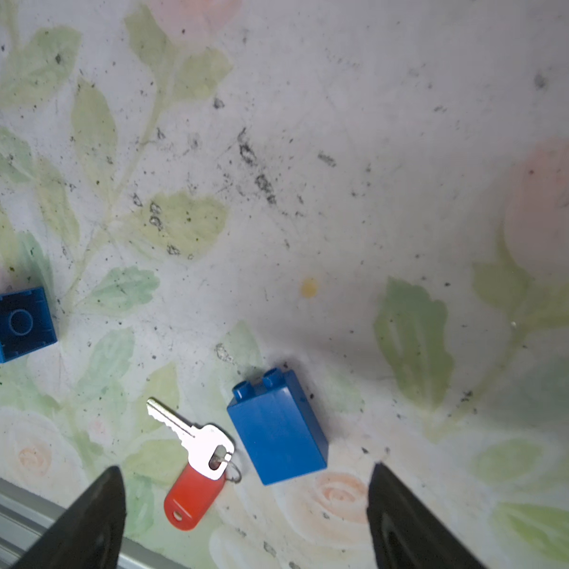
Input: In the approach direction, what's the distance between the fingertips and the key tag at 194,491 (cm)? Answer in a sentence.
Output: The approach depth from the fingertips to the key tag at 194,491 is about 4.7 centimeters.
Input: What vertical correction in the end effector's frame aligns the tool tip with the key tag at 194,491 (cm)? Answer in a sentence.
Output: The TCP, moving up or down in the gripper's own frame to center on the key tag at 194,491, needs to go 7.6 centimeters down.
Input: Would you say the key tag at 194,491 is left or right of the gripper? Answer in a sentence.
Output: To reach the key tag at 194,491, the hand has to go left.
